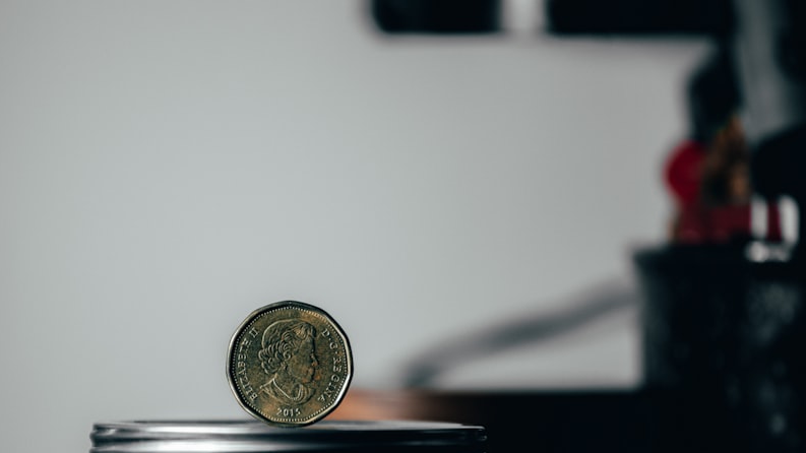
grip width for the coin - 2.8 centimetres
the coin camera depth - 30.6 centimetres
